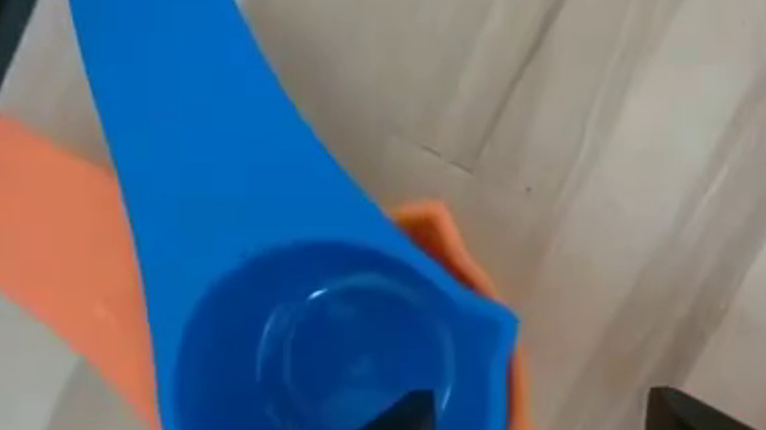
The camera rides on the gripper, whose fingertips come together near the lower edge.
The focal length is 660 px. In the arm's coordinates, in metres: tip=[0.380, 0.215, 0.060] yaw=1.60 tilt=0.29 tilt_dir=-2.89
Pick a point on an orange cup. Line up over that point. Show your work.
Orange cup: at (35, 225)
Spot straight below the gripper: (533, 361)
Offset right in the image ~ -0.103 m
Offset up in the image ~ 0.033 m
Image right, in the arm's axes = (cos(yaw), sin(yaw)) = (cos(1.60), sin(1.60)) = (-0.029, 1.000)
Image up, in the arm's axes = (-sin(yaw), cos(yaw)) = (-1.000, -0.029)
Move = offset right * image right + offset up * image up = -0.103 * (-0.029, 1.000) + 0.033 * (-1.000, -0.029) = (-0.030, -0.104) m
New position = tip + move = (0.380, 0.215) + (-0.030, -0.104) = (0.350, 0.111) m
Length of the move = sqrt((-0.030)**2 + (-0.104)**2) = 0.108 m
Lined up before moving (within 0.02 m)? 0.108 >= 0.02, so no
